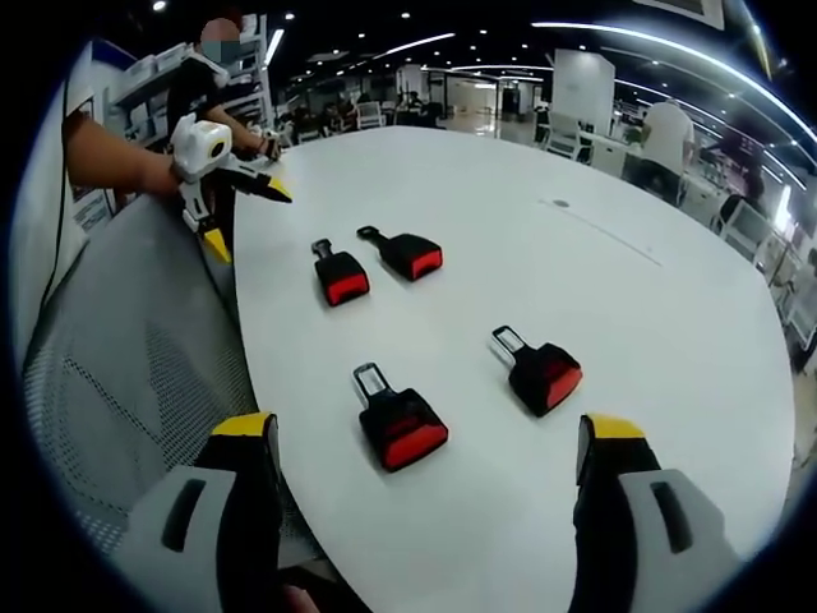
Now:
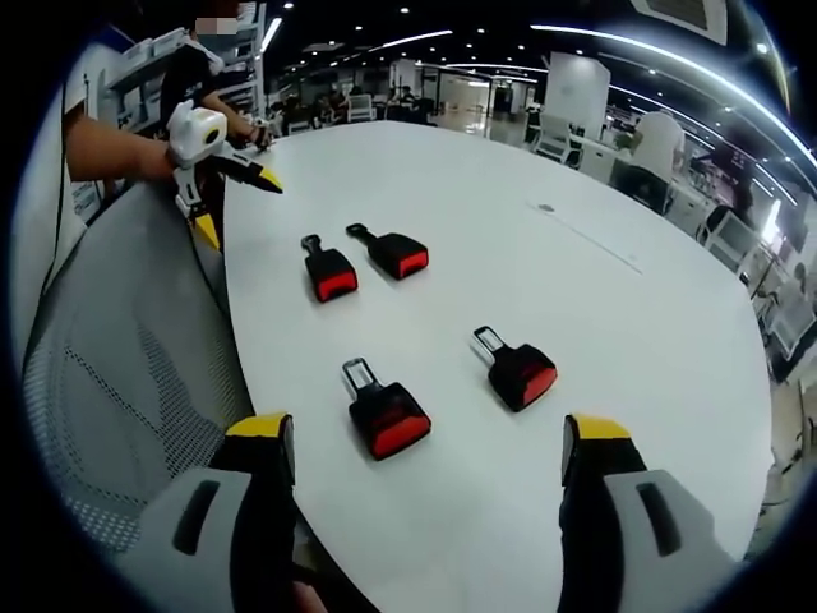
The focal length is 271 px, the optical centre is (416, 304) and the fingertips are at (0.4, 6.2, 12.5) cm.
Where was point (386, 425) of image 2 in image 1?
[399, 434]
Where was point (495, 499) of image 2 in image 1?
[519, 512]
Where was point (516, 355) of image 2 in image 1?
[538, 356]
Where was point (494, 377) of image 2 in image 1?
[515, 380]
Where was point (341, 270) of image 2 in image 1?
[352, 272]
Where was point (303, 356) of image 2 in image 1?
[312, 363]
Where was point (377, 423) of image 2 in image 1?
[389, 432]
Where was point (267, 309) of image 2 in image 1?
[276, 316]
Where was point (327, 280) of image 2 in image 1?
[337, 283]
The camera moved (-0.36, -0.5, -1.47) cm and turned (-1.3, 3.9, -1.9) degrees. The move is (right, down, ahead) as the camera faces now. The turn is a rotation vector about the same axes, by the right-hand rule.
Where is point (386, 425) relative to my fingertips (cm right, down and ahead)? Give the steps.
In image 1: (399, 434)
Lens distortion: too large to triangulate
Estimated depth ~ 17.9 cm
Right of the camera ~ -2.1 cm
Down from the camera ~ 8.6 cm
From the fingertips = (right, down, depth) - fingertips = (-2.1, 8.6, 17.9) - (0.4, 6.2, 12.5) = (-2.5, 2.4, 5.4) cm
Between the fingers? no
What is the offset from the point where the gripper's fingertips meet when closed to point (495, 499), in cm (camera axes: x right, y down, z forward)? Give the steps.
In image 1: (519, 512)
Lens distortion: too large to triangulate
Estimated depth ~ 15.8 cm
Right of the camera ~ 6.0 cm
Down from the camera ~ 14.6 cm
From the fingertips = (right, down, depth) - fingertips = (6.0, 14.6, 15.8) - (0.4, 6.2, 12.5) = (5.6, 8.4, 3.3) cm
Between the fingers? no
